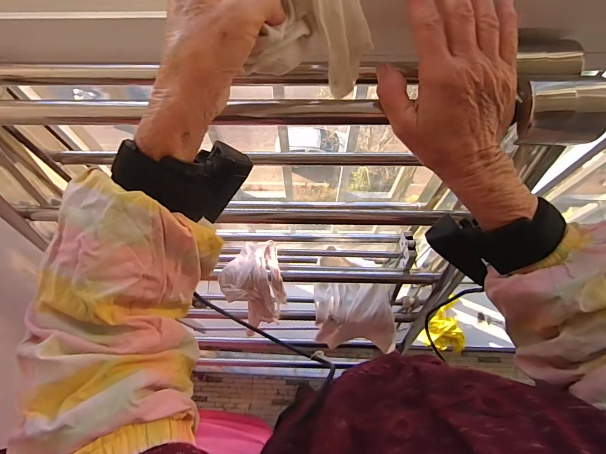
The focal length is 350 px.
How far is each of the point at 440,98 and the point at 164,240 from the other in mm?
216

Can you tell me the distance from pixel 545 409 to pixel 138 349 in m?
0.258

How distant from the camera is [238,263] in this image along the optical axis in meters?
0.522

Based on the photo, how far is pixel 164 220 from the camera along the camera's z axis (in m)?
0.209

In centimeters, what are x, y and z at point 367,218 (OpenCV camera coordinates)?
(7.6, -1.1, 42.5)

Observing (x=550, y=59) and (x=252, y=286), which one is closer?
(x=550, y=59)

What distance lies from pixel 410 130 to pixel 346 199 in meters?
0.712

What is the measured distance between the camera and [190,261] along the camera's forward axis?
232mm

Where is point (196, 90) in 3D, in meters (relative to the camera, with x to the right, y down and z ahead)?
(-0.064, -0.081, 0.208)

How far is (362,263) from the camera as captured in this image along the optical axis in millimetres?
659

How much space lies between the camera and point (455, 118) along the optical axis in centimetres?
26.2

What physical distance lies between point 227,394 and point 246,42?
1.224 meters

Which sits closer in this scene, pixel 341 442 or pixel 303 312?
pixel 341 442

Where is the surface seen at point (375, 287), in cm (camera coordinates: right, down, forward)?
(12.4, 10.6, 62.4)

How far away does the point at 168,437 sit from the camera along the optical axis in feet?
0.664

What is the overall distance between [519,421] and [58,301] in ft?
0.945

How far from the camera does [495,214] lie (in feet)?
0.910

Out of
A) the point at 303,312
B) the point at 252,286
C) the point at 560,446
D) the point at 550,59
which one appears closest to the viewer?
the point at 560,446

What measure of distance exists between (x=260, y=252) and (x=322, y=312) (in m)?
0.162

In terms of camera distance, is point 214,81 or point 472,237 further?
point 472,237

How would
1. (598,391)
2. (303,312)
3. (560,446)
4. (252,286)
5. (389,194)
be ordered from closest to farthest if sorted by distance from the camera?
1. (560,446)
2. (598,391)
3. (252,286)
4. (303,312)
5. (389,194)

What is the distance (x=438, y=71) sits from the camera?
0.259 meters

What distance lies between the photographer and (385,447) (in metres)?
0.217
